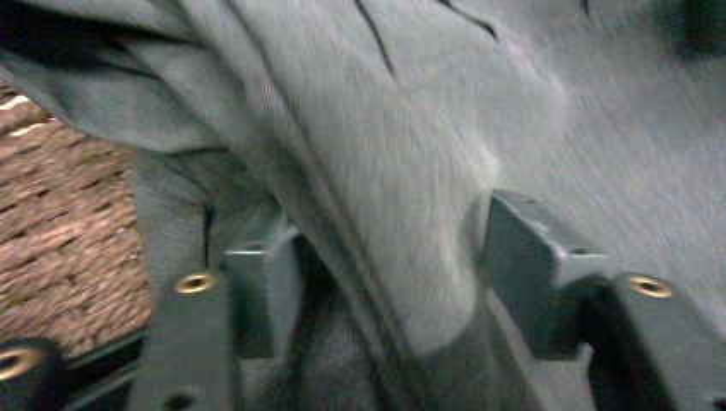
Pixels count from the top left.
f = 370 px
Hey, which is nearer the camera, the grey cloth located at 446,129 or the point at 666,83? The nearer to the camera, of the grey cloth located at 446,129 and the point at 666,83, is the grey cloth located at 446,129.
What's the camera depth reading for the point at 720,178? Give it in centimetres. Relative to the camera, the point at 720,178 sits at a depth of 11.9 cm.
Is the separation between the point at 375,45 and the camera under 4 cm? No
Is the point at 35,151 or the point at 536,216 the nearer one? Of the point at 35,151 and the point at 536,216, the camera is closer to the point at 536,216.
